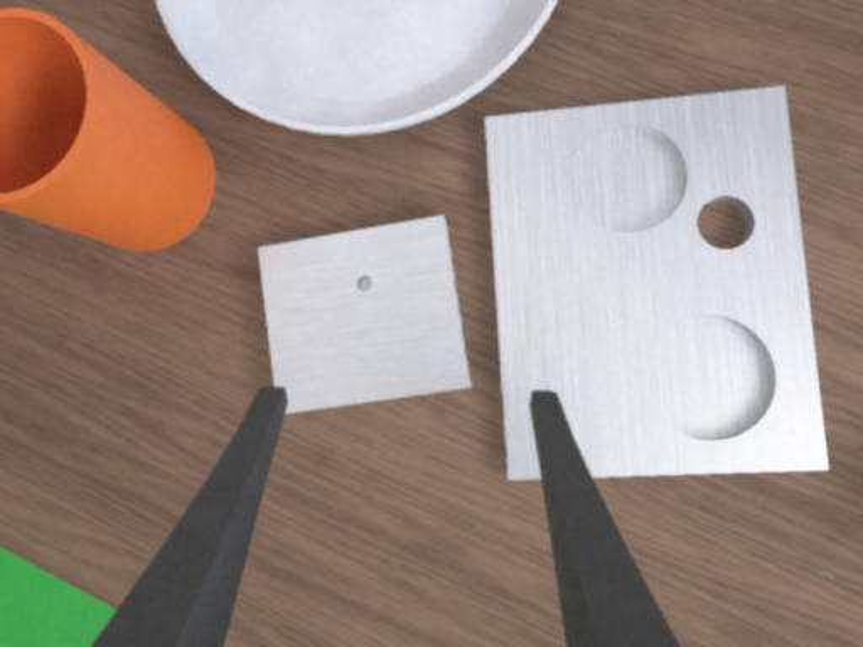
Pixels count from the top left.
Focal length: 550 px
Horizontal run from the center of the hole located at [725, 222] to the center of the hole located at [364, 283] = 0.156 metres
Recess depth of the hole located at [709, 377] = 0.006 metres
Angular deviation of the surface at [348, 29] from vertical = 90°
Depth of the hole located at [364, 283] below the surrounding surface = 0.005 metres
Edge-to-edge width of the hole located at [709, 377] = 0.052 metres
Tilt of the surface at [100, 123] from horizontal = 89°
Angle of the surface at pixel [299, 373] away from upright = 90°
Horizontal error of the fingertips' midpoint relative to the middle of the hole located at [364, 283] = 0.056 metres
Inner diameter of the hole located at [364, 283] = 0.007 metres
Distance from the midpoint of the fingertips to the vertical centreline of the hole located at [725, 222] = 0.137 metres
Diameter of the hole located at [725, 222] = 0.023 metres
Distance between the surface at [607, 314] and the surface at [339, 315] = 0.116 metres
